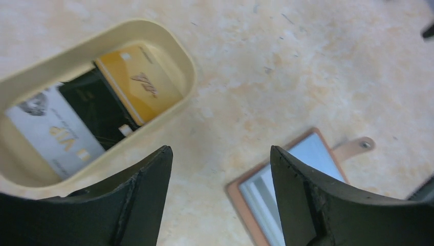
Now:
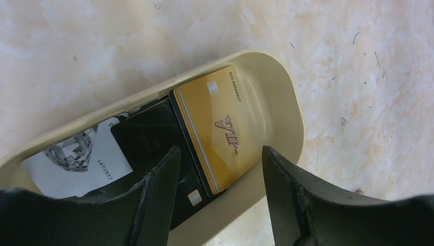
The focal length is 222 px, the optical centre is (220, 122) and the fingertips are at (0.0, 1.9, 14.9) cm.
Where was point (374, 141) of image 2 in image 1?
[315, 83]
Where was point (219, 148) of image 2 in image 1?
[138, 94]
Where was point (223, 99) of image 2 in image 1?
[136, 62]
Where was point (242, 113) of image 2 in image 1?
[156, 70]
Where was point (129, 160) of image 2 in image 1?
[73, 106]
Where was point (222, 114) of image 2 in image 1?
[136, 72]
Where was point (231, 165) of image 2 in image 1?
[151, 105]
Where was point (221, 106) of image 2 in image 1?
[135, 67]
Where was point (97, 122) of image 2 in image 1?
[49, 86]
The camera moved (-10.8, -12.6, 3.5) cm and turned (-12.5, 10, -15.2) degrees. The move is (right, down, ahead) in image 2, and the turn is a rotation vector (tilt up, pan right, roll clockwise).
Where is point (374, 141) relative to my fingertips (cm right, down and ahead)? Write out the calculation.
Same point in image 1: (315, 83)
Lens distortion: small
Corrected for the turn = (315, 83) rotated by (12.5, -10, 15.2) degrees = (289, 57)
Parallax in x = 289 − 374 = -85 px
Pixels from centre = 289 − 220 = 69 px
Depth = (focal length × move right − pixels from centre × move ahead) / parallax = (222 × (-10.8) − 69 × 3.5) / (-85) = (-2397.6 − 241.5) / (-85) = -2639.1 / (-85) = 31.0 cm
Right of the camera ≈ 21.8 cm
Down from the camera ≈ 2.7 cm
Offset = (right, down, depth) − fingertips = (21.8, 2.7, 31.0) − (0.0, 1.9, 14.9) = (21.8, 0.8, 16.1) cm
Is that point where the fingertips would close? no
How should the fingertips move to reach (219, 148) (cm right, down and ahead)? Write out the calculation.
Same point in image 1: (138, 94)
Lens distortion: small
Corrected for the turn = (138, 94) rotated by (12.5, -10, 15.2) degrees = (102, 8)
Parallax in y = 8 − 148 = -140 px
Pixels from centre = 8 − 122 = -114 px
Depth = (focal length × move down − pixels from centre × move ahead) / parallax = (222 × (-12.6) − (-114) × 3.5) / (-140) = (-2797.2 − (-399)) / (-140) = -2398.2 / (-140) = 17.1 cm
Right of the camera = (x − centre x) × depth / focal length = (219 − 220) × 17.1 / 222 = -0.1 cm
Down from the camera = (y − centre y) × depth / focal length = (148 − 122) × 17.1 / 222 = 2.0 cm
Offset = (right, down, depth) − fingertips = (-0.1, 2.0, 17.1) − (0.0, 1.9, 14.9) = (-0.1, 0.1, 2.2) cm
Is that point where the fingertips would close? maybe
